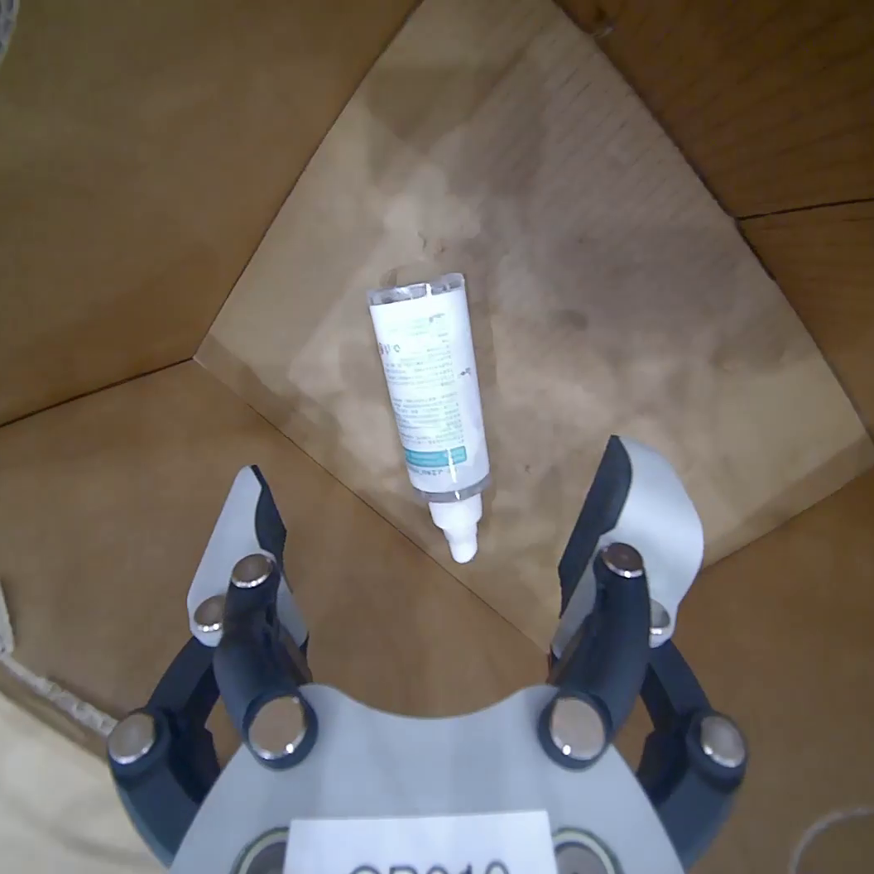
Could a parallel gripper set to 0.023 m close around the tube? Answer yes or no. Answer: No.
